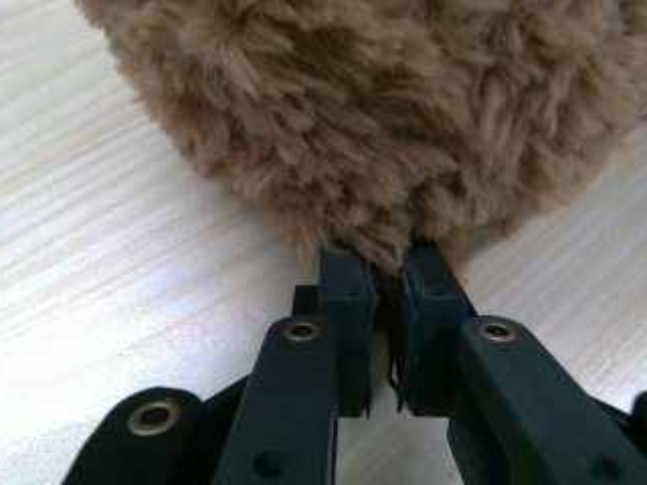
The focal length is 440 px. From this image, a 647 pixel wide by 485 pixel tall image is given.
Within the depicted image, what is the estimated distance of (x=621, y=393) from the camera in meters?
0.102

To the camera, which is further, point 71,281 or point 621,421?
point 71,281

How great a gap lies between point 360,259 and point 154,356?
5.9 centimetres

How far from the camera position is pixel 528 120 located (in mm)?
77

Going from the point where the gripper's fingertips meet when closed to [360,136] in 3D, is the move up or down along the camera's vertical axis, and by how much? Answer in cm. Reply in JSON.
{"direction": "up", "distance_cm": 2.6}

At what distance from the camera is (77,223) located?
130 mm

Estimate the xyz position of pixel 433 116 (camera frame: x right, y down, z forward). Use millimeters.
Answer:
(19, -21, 74)

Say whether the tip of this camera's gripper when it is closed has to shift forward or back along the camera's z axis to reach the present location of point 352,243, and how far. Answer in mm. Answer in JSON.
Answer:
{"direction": "back", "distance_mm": 25}

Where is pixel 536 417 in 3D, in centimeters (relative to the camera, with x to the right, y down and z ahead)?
(2.5, 2.1, 5.1)

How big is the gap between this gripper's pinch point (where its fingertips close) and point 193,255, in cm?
5.0

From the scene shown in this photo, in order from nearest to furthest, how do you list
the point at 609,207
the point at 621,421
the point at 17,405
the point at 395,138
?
the point at 621,421, the point at 395,138, the point at 17,405, the point at 609,207

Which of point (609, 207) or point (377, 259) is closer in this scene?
point (377, 259)

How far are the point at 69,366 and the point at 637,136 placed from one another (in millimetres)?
185

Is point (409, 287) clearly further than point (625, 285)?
No

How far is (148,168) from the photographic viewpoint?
0.140m

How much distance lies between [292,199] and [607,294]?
0.090m

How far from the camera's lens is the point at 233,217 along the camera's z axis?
0.130 m

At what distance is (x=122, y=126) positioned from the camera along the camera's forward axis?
150 mm

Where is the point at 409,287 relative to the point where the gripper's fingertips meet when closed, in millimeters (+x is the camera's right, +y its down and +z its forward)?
(3, 1, -34)

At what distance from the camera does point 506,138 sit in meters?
0.078

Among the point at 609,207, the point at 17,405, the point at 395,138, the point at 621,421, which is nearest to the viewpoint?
the point at 621,421

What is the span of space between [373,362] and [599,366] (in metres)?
0.059

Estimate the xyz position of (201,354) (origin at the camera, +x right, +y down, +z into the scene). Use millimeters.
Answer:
(-30, 28, 109)

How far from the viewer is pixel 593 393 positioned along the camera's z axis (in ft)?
0.336

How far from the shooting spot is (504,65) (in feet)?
0.233

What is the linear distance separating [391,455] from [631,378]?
6.2 centimetres

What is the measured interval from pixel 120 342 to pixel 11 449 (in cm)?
3.0
